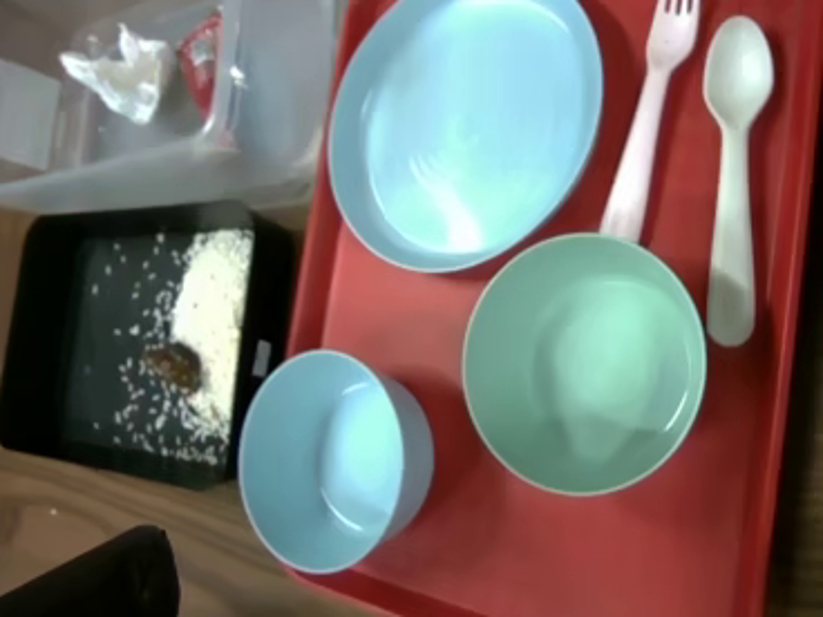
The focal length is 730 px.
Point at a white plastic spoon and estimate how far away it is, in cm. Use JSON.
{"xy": [739, 83], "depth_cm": 35.5}
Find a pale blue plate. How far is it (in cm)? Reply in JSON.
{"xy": [470, 88], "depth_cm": 43.9}
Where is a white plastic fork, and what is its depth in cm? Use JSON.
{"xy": [678, 1], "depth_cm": 37.9}
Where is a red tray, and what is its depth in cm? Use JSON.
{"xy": [604, 589], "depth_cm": 35.9}
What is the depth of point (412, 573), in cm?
41.1
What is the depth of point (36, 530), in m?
0.584
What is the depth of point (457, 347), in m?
0.419
